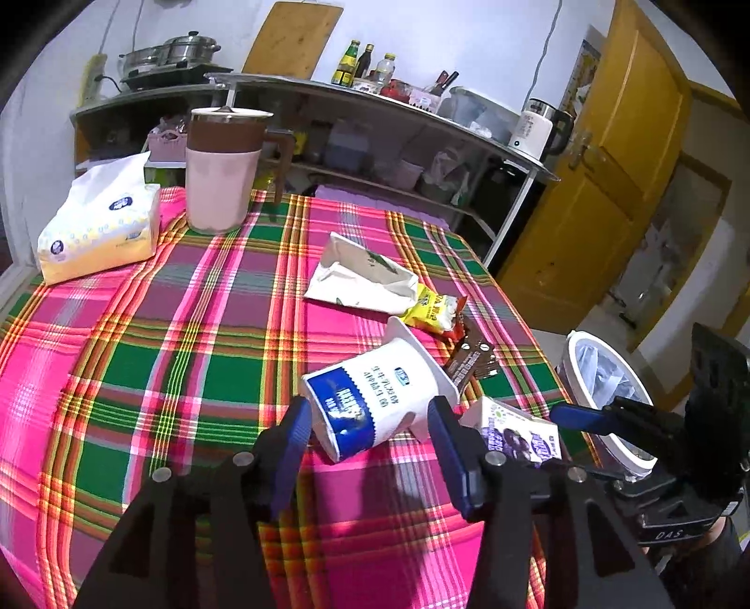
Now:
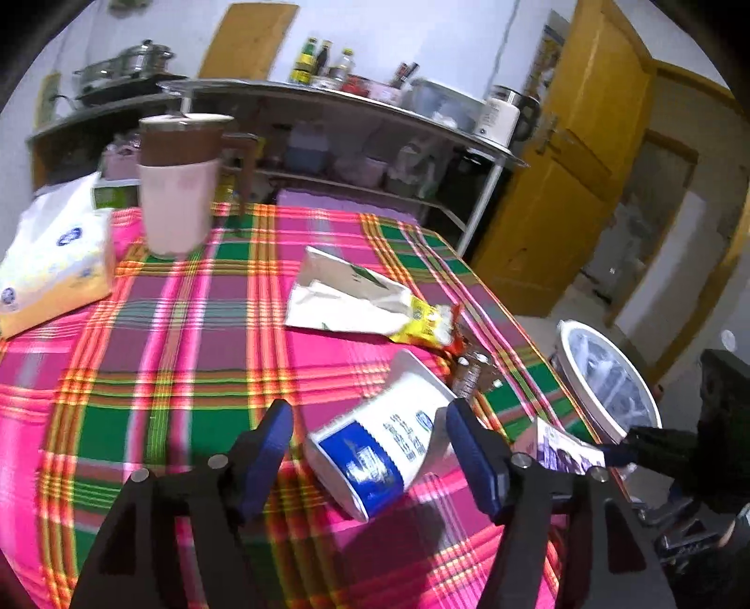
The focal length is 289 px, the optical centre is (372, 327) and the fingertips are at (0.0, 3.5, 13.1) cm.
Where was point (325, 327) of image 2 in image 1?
[339, 302]
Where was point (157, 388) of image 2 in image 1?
[183, 334]
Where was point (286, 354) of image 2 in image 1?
[302, 321]
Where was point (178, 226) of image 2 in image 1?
[219, 206]
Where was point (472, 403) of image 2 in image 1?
[465, 386]
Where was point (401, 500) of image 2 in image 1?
[376, 452]
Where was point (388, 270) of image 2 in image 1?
[406, 263]
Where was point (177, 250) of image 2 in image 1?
[216, 227]
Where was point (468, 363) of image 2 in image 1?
[469, 349]
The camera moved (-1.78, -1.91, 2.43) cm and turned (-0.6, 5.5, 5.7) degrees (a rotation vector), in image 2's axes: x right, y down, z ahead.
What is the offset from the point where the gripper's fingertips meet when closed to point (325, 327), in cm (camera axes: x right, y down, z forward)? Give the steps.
Match in image 1: (339, 302)
Lens distortion: small
Corrected for the turn = (339, 302) rotated by (0.6, -5.5, -5.7) degrees = (308, 303)
Parallax in y = 303 − 327 = -24 px
Pixels from centre = 303 − 327 = -24 px
Depth = (focal length × move down − pixels from centre × move ahead) / parallax = (289 × (-1.91) − (-24) × 2.43) / (-24) = (-551.99 − (-58.32)) / (-24) = -493.67 / (-24) = 20.6 cm
Right of the camera = (x − centre x) × depth / focal length = (325 − 372) × 20.6 / 289 = -3.4 cm
Down from the camera = (y − centre y) × depth / focal length = (327 − 327) × 20.6 / 289 = 0.0 cm
Offset = (right, down, depth) − fingertips = (-3.4, 0.0, 20.6) − (0.0, 3.5, 13.1) = (-3.4, -3.5, 7.5) cm
Between the fingers? no
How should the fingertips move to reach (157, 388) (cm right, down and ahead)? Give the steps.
Match in image 1: (183, 334)
Lens distortion: too large to triangulate
Estimated depth ≈ 13.6 cm
Right of the camera ≈ -13.0 cm
Down from the camera ≈ 3.6 cm
Offset = (right, down, depth) − fingertips = (-13.0, 3.6, 13.6) − (0.0, 3.5, 13.1) = (-13.0, 0.1, 0.5) cm
Between the fingers? no
